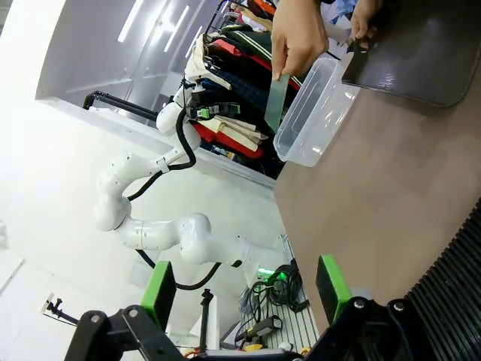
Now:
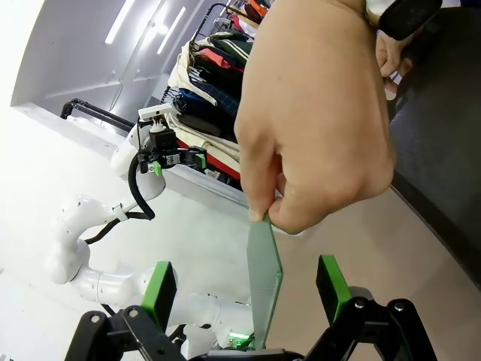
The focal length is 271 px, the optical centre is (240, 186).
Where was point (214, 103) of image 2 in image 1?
[228, 87]
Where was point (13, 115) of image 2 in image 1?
[38, 107]
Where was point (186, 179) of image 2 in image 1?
[204, 160]
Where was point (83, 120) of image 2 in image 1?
[105, 110]
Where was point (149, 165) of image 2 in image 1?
[198, 111]
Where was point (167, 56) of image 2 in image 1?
[174, 53]
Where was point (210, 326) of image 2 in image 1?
[241, 262]
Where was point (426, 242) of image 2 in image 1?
[401, 135]
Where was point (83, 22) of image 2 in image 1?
[98, 22]
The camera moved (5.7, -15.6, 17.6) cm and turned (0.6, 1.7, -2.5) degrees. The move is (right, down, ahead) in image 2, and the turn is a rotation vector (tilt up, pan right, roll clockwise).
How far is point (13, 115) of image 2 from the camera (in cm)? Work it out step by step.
Same point in image 1: (38, 107)
Lens distortion: too large to triangulate
Depth by eye ≈ 148.6 cm
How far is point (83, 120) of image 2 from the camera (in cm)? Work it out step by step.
Same point in image 1: (105, 110)
Lens distortion: too large to triangulate
Depth by eye ≈ 190.4 cm
